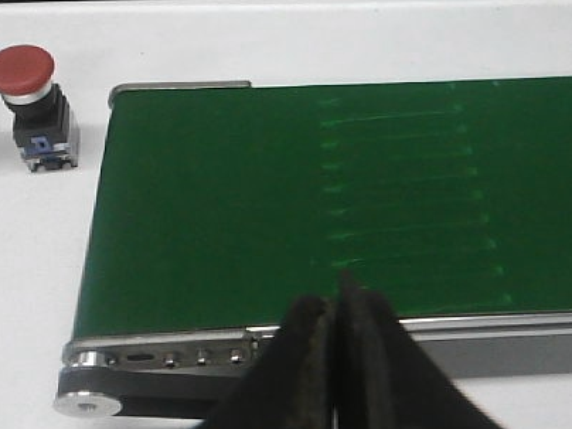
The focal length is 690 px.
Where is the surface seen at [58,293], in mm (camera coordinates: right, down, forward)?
(-127, 44, 405)

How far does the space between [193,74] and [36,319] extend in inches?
8.06

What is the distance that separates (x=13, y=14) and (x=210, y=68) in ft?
0.543

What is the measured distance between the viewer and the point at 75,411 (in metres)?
0.311

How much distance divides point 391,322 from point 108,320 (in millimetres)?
236

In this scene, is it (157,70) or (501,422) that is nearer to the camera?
(501,422)

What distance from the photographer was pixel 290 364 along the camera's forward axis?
9.1cm

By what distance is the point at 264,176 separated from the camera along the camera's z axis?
0.362m

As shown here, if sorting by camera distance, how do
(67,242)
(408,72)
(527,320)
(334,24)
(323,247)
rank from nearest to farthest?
1. (527,320)
2. (323,247)
3. (67,242)
4. (408,72)
5. (334,24)

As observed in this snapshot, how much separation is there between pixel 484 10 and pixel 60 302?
0.378 m

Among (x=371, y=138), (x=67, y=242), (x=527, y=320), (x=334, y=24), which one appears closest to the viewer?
(x=527, y=320)

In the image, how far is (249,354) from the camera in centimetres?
31.5

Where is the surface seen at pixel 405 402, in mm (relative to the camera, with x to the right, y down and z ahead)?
(13, 21, 79)

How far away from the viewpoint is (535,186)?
35.1cm

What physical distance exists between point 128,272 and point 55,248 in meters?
0.110

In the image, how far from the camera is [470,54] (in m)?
0.509

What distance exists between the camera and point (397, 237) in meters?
0.337

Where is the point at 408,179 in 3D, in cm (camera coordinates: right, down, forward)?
(6.4, -1.8, 35.7)

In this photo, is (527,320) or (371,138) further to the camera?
(371,138)

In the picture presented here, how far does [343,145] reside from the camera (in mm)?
372

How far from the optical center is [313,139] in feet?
1.230

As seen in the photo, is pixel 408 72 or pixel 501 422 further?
pixel 408 72

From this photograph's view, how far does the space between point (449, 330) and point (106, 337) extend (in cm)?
15.2
